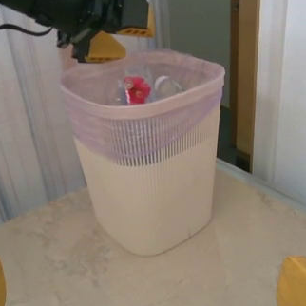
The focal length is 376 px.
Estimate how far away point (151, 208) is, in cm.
61.6
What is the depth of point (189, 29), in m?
2.795
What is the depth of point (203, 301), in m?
0.576
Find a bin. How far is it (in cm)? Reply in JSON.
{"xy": [145, 160], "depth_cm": 56.5}
